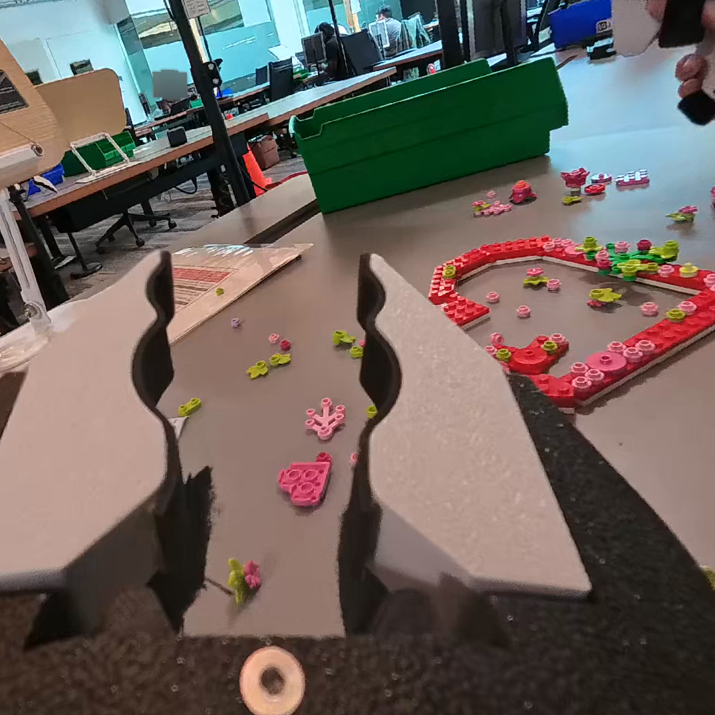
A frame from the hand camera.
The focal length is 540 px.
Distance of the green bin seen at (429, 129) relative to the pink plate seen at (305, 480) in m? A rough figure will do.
0.47 m

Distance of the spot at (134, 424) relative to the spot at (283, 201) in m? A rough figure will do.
0.72 m

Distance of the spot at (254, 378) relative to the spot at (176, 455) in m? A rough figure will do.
0.27 m

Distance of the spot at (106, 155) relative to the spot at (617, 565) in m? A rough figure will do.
2.33 m

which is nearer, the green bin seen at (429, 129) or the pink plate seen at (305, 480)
the pink plate

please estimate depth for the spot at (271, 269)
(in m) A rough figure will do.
0.50 m

